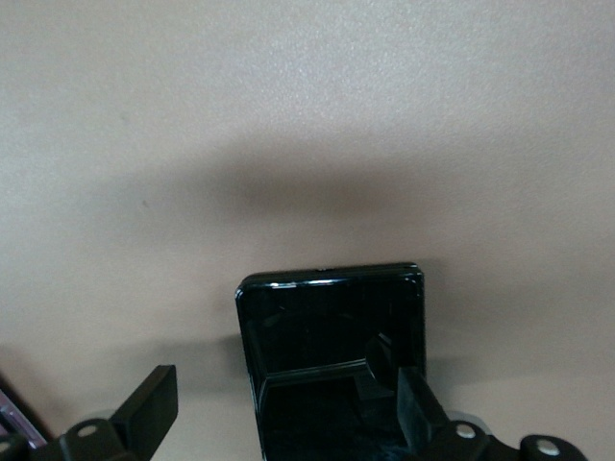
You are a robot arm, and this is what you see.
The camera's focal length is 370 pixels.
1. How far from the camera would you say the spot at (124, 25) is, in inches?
Estimated at 4.9 inches.
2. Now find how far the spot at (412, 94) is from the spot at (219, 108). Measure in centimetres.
approx 6.7 centimetres
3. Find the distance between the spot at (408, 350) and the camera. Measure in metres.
About 0.146 metres.
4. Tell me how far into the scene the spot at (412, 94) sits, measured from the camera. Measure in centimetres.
12.5 centimetres from the camera.
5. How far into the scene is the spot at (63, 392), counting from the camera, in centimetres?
That's 17.2 centimetres.
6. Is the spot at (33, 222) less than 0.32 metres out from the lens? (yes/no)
yes
